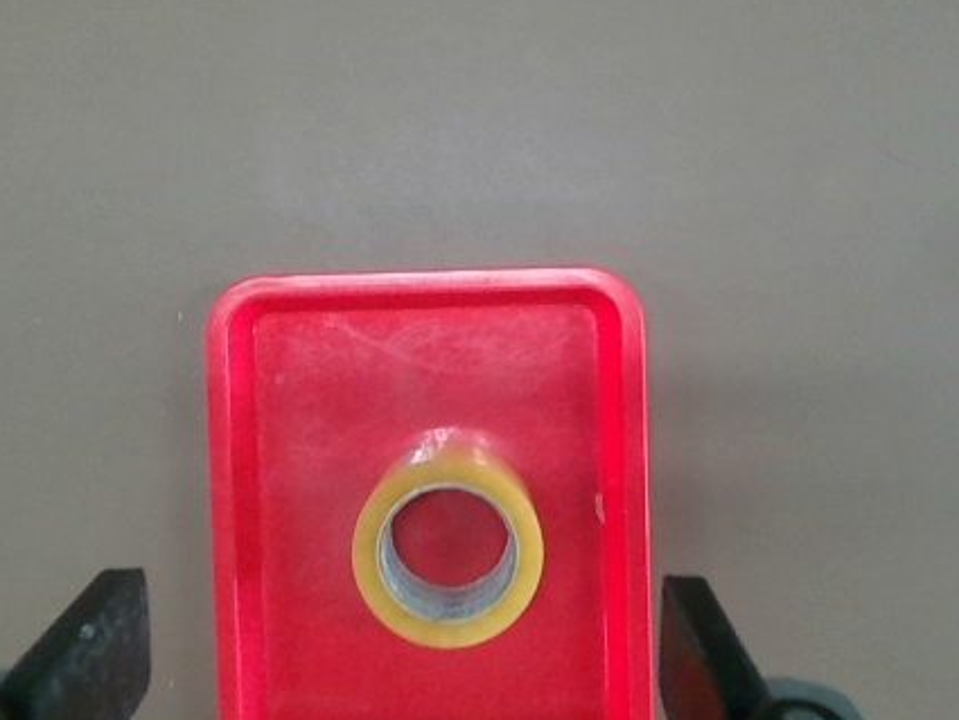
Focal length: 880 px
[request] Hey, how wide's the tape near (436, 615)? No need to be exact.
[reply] Around 12 cm.
